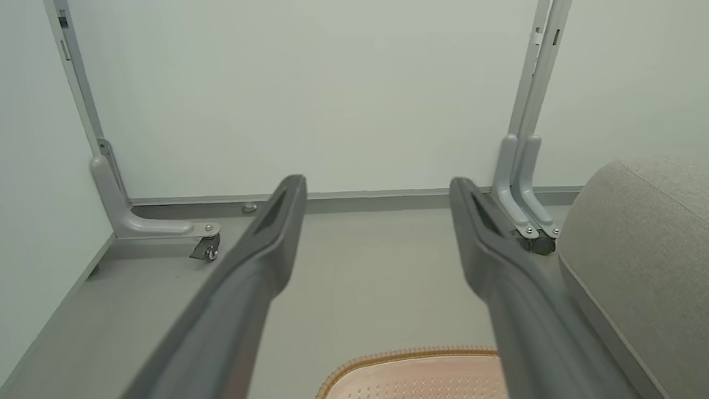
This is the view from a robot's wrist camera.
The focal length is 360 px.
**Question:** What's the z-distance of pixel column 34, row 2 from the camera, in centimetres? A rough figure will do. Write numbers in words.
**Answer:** Fifty-one centimetres

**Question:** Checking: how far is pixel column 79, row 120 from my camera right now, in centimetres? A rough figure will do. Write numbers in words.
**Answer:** Sixty-four centimetres

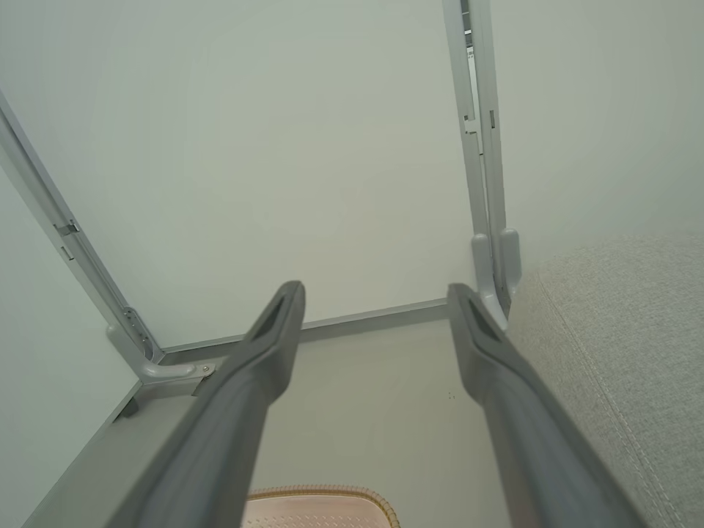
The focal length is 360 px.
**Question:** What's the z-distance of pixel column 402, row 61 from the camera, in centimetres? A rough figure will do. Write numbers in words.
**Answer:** Sixty-nine centimetres

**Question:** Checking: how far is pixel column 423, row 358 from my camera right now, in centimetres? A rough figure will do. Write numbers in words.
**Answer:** Eighty-five centimetres

